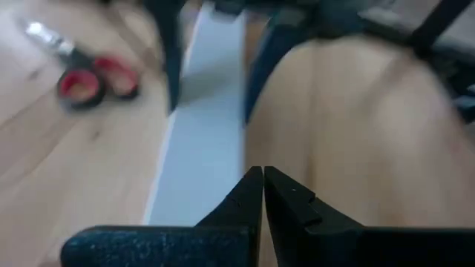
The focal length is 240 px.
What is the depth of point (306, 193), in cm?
7.6
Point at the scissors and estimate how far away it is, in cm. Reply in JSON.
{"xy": [98, 75], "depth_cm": 24.1}
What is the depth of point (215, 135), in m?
0.174
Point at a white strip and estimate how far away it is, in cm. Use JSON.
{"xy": [200, 174], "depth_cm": 15.4}
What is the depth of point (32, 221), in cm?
15.6
